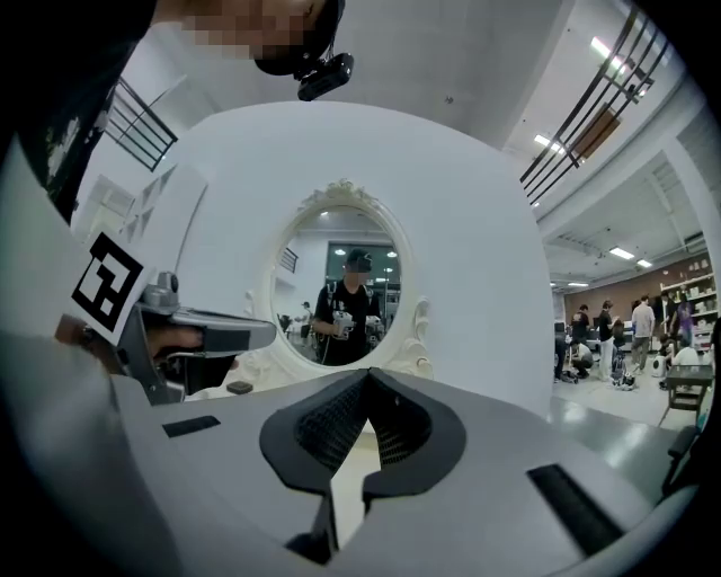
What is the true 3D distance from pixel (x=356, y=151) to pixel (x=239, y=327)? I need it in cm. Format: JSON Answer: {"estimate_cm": 81.9}
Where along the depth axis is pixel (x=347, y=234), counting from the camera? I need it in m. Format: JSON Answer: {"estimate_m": 0.589}
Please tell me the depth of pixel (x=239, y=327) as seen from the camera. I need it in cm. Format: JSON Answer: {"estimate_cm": 12.8}
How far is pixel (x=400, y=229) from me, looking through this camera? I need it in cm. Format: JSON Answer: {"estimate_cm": 53.8}
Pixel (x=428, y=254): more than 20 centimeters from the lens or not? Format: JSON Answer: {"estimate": true}
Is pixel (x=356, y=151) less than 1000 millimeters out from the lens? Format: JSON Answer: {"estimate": true}
